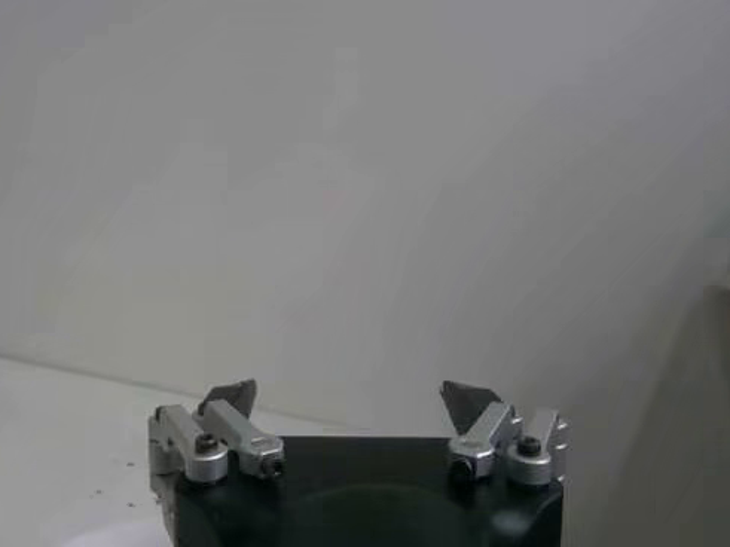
Let me know the depth of pixel (x=711, y=34). Answer in metres. Answer in a sentence. Answer: The camera sees pixel (x=711, y=34) at a depth of 0.527 m.
Range to pixel (x=516, y=342) (metres)? Answer in a sentence. Answer: Pixel (x=516, y=342) sits 0.583 m from the camera.
What's the depth to pixel (x=36, y=223) (metres)? Answer in a sentence. Answer: In this image, the depth of pixel (x=36, y=223) is roughly 0.524 m.
What's the depth of pixel (x=611, y=39) in this frame (metres)? Answer in a sentence. Answer: Seen from the camera, pixel (x=611, y=39) lies at a depth of 0.523 m.
